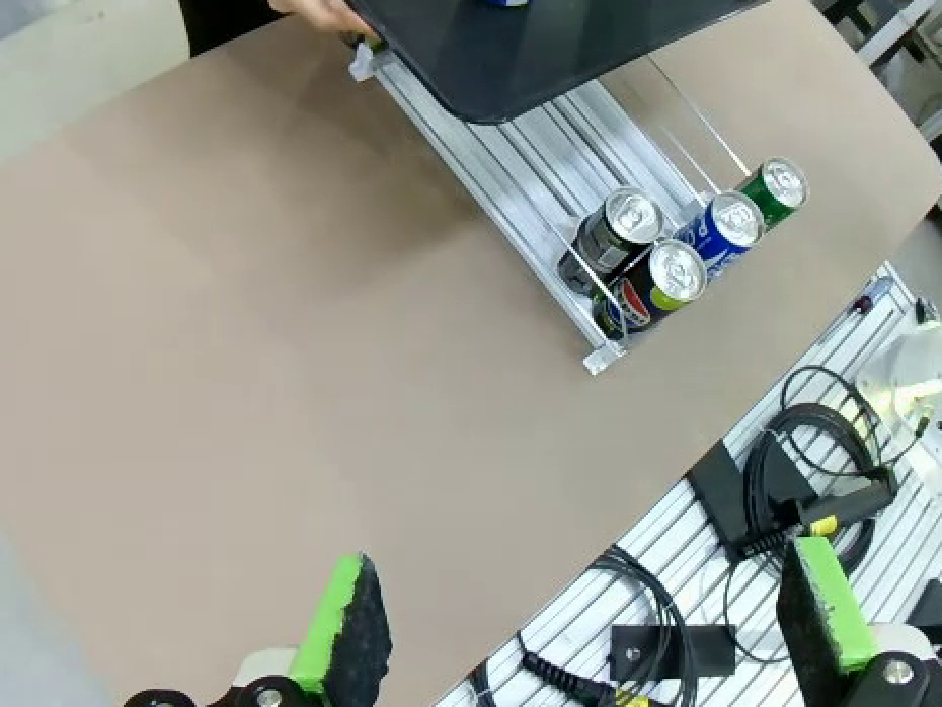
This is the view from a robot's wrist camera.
the blue-and-white can near <726, 229> z distance from camera	57.7 cm
required jaw opening for the blue-and-white can near <726, 229>	6.2 cm
